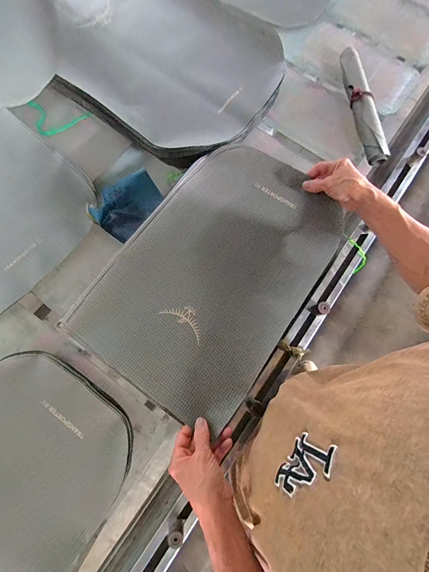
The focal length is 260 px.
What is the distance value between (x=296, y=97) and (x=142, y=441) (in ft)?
2.899

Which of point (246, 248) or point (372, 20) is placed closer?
point (246, 248)

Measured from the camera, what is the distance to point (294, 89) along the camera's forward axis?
2.270ft

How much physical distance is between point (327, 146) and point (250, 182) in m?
0.277

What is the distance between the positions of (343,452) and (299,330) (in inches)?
11.73

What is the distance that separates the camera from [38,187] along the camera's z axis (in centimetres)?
58.9

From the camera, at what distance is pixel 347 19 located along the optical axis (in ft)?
2.559

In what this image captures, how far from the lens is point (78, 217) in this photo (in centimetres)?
58.5

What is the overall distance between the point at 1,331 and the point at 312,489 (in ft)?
1.923

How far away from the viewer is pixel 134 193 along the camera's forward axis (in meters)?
0.599

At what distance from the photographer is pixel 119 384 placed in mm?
503

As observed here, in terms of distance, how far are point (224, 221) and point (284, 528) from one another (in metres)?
0.461

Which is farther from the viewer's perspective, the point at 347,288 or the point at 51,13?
the point at 347,288

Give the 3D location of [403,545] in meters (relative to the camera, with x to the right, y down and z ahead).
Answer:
(0.112, 0.153, 0.153)

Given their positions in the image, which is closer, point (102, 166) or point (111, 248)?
point (111, 248)

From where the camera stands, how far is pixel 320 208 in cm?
52.0

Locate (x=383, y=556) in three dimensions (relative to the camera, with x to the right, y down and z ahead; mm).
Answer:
(102, 163, 156)

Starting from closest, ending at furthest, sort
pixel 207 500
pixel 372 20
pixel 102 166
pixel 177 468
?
pixel 207 500
pixel 177 468
pixel 102 166
pixel 372 20

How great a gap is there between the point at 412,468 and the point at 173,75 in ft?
2.698

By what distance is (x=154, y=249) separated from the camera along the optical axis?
0.507 m

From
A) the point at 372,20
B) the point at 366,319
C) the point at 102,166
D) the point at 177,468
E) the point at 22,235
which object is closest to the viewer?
the point at 177,468

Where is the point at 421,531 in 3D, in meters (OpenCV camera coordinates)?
(0.121, 0.143, 0.151)

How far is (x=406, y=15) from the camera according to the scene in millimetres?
773
